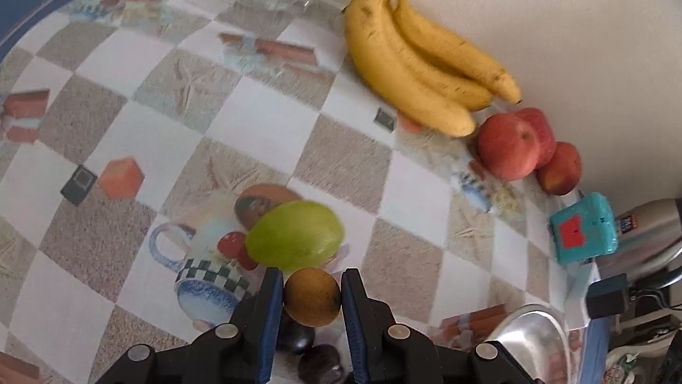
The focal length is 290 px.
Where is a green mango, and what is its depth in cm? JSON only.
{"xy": [296, 236], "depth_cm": 14.9}
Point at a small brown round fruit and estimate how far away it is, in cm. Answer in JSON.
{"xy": [312, 292], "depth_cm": 11.6}
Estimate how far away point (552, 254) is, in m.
0.281
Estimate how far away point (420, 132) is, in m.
0.259
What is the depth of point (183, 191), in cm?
17.2
